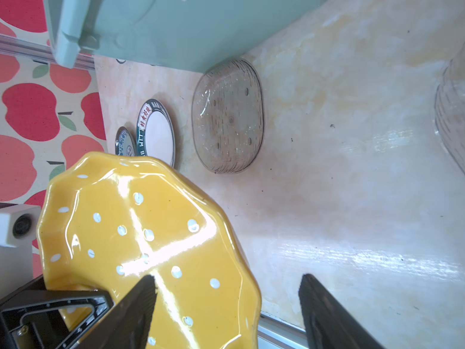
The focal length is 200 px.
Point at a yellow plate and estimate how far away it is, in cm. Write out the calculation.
Location: (129, 222)
Endpoints: (49, 186), (256, 330)
Size in pixels = √((256 − 49)² + (330 − 186)²) = 252 px
True size ≈ 18.1 cm
Distance = focal length × true size / size in pixels = 200 × 18.1 / 252 = 14.4 cm
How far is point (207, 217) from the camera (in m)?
0.13
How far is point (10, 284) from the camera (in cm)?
18.5
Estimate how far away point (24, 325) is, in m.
0.17
